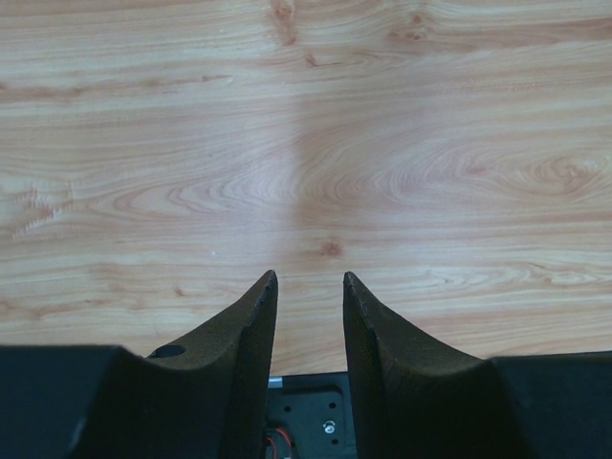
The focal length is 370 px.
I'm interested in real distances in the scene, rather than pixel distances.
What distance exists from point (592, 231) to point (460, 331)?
134 mm

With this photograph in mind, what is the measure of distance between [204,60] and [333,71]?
91 millimetres

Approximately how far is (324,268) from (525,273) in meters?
0.169

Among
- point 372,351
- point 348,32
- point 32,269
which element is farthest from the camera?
point 32,269

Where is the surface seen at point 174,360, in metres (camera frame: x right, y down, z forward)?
(-0.024, 0.023, 0.065)

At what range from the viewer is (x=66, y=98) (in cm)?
26.5

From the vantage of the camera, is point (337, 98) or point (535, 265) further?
point (535, 265)

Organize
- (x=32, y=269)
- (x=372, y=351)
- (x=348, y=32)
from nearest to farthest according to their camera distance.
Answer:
1. (x=372, y=351)
2. (x=348, y=32)
3. (x=32, y=269)

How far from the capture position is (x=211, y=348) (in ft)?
0.249

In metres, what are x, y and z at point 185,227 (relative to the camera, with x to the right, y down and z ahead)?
(-0.100, -0.004, 0.293)

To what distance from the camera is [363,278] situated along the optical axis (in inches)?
12.14

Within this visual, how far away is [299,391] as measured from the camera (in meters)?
0.333

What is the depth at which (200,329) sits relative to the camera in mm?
89

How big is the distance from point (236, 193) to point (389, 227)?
12.3cm

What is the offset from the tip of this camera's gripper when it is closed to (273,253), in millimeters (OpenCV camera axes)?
(-30, -3, 152)

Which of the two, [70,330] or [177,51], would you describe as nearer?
[177,51]

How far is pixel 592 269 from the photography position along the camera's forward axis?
31.0 cm

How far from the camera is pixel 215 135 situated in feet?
0.900

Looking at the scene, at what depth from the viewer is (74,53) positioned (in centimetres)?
25.7

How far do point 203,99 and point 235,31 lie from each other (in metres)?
0.052

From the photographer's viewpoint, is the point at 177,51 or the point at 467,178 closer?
the point at 177,51

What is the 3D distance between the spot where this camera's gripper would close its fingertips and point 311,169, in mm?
150

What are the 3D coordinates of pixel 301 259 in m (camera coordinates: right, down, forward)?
(-0.009, 0.022, 0.303)

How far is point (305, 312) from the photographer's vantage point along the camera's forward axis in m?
0.315

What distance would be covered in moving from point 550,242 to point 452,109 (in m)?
0.138

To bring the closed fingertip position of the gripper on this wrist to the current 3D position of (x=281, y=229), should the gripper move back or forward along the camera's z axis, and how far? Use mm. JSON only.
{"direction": "forward", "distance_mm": 146}

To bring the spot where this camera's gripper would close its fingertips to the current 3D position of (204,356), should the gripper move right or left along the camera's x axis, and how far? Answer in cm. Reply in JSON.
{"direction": "left", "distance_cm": 1.9}
